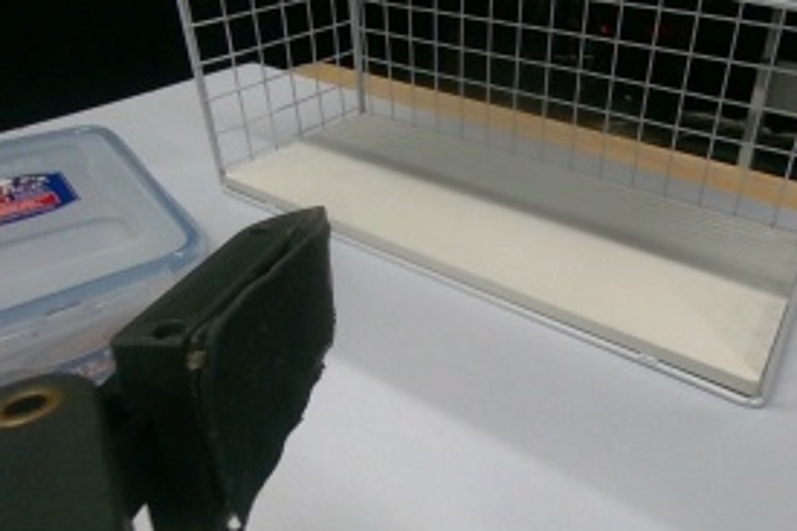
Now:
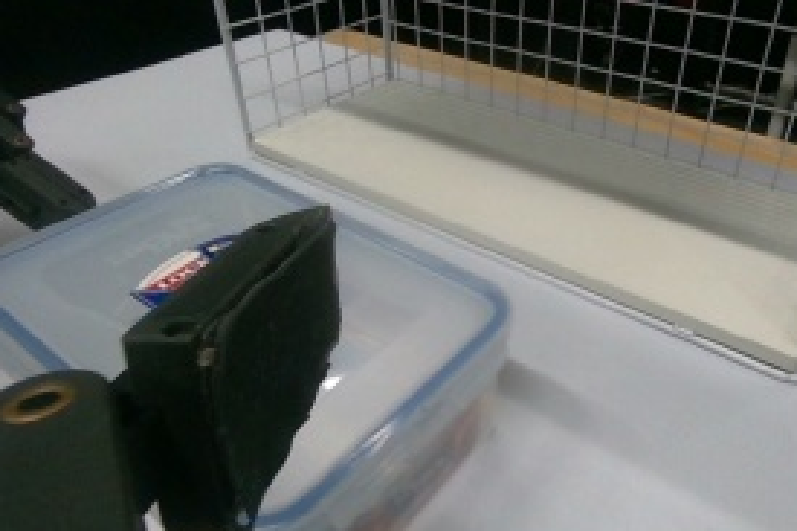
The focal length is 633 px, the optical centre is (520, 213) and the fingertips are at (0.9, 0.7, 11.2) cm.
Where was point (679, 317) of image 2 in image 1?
[641, 344]
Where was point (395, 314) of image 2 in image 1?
[359, 346]
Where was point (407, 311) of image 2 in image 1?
[370, 343]
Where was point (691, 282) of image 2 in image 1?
[654, 310]
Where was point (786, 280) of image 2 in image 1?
[747, 306]
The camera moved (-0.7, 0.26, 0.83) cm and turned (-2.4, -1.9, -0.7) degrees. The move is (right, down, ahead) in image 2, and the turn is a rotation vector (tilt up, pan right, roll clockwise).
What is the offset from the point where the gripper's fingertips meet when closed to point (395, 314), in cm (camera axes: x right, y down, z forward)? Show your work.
Match in image 1: (359, 346)
Lens distortion: small, but there's too little parallax to triangulate reliably
Depth ≈ 24.5 cm
Right of the camera = (x - centre x) * depth / focal length = (395 - 520) * 24.5 / 633 = -4.8 cm
Down from the camera = (y - centre y) * depth / focal length = (314 - 213) * 24.5 / 633 = 3.9 cm
Offset = (right, down, depth) - fingertips = (-4.8, 3.9, 24.5) - (0.9, 0.7, 11.2) = (-5.7, 3.2, 13.3) cm
Would closing now pinch that exact spot? no
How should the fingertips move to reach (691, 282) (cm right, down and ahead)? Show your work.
Match in image 1: (654, 310)
Lens distortion: small
With the camera's turn undone = (654, 310) rotated by (2.4, 1.9, 0.7) degrees = (674, 285)
Disparity in x = 674 - 691 = -17 px
Pixels from centre = 674 - 520 = 154 px
Depth = (focal length * move right - pixels from centre * move ahead) / disparity = (633 * (-0.7) - 154 * 0.83) / (-17) = (-443.1 - 127.82) / (-17) = -570.92 / (-17) = 33.6 cm
Right of the camera = (x - centre x) * depth / focal length = (691 - 520) * 33.6 / 633 = 9.1 cm
Down from the camera = (y - centre y) * depth / focal length = (282 - 213) * 33.6 / 633 = 3.7 cm
Offset = (right, down, depth) - fingertips = (9.1, 3.7, 33.6) - (0.9, 0.7, 11.2) = (8.2, 3.0, 22.4) cm
Would closing now pinch that exact spot? no
